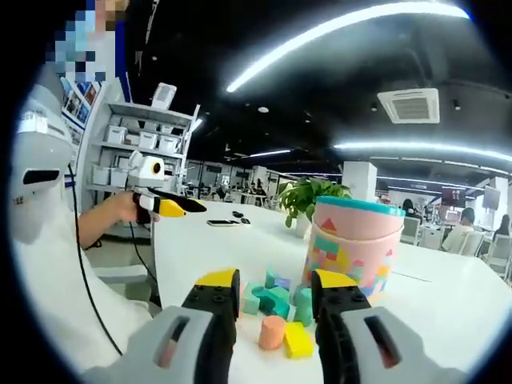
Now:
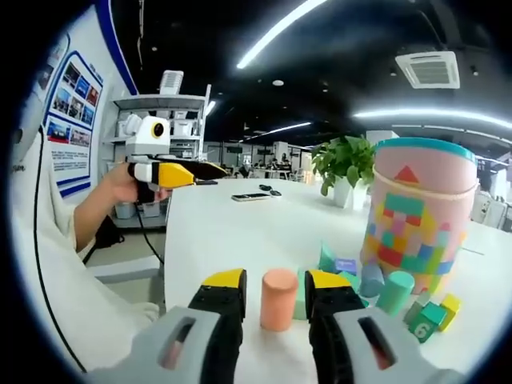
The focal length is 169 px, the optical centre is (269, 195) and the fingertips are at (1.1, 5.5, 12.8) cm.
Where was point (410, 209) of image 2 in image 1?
[329, 249]
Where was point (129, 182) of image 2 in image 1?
[132, 207]
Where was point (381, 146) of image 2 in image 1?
[317, 199]
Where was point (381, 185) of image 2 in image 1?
[314, 229]
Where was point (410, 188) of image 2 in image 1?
[330, 235]
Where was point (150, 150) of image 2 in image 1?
[149, 183]
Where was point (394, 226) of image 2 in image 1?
[319, 259]
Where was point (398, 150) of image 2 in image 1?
[325, 206]
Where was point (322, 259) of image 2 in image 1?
[267, 277]
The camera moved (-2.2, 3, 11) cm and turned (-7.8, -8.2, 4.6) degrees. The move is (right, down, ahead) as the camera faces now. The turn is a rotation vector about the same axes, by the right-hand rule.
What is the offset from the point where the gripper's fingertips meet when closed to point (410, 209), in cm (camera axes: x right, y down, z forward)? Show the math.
In image 1: (329, 249)
Lens distortion: too large to triangulate
Depth ≈ 14.8 cm
Right of the camera ≈ 16.9 cm
Down from the camera ≈ 1.6 cm
From the fingertips = (right, down, depth) − fingertips = (16.9, 1.6, 14.8) − (1.1, 5.5, 12.8) = (15.8, -3.9, 2.0) cm
Between the fingers? no
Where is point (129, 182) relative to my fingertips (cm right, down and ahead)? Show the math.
In image 1: (132, 207)
Lens distortion: too large to triangulate
Depth ≈ 19.4 cm
Right of the camera ≈ -21.9 cm
Down from the camera ≈ -2.2 cm
From the fingertips = (right, down, depth) − fingertips = (-21.9, -2.2, 19.4) − (1.1, 5.5, 12.8) = (-23.0, -7.7, 6.6) cm
Between the fingers? no
